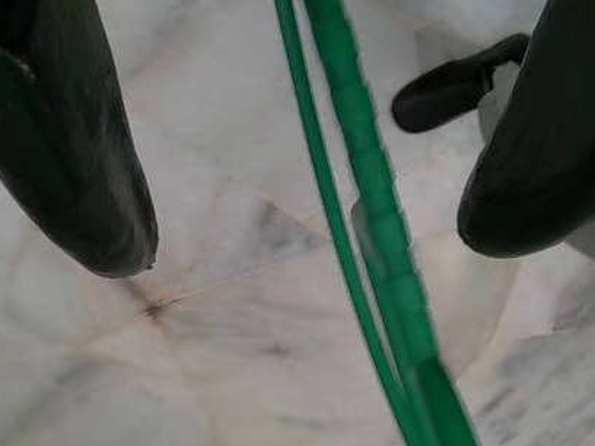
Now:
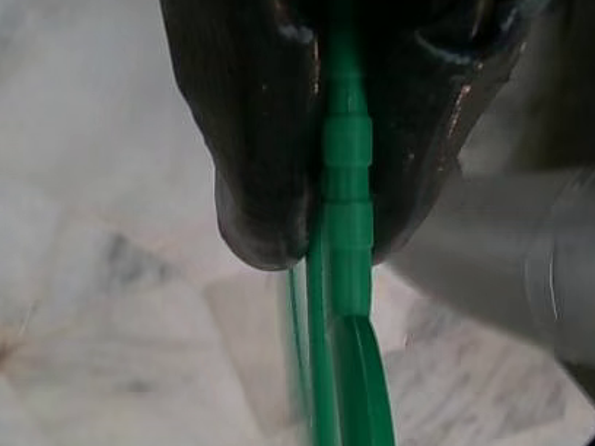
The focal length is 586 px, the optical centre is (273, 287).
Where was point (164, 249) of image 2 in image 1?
[311, 219]
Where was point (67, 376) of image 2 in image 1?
[215, 334]
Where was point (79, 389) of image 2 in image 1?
[224, 348]
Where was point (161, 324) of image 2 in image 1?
[303, 291]
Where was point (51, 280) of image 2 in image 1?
[207, 243]
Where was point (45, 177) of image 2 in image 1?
[208, 146]
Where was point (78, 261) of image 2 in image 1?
[231, 227]
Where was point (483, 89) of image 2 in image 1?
on the gripper
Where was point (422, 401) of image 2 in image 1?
[566, 393]
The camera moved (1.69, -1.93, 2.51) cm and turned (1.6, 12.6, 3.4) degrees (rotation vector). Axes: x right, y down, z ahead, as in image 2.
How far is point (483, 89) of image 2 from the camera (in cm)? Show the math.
In image 1: it moves with the camera, so can't triangulate
Estimated depth ≈ 5.8 cm
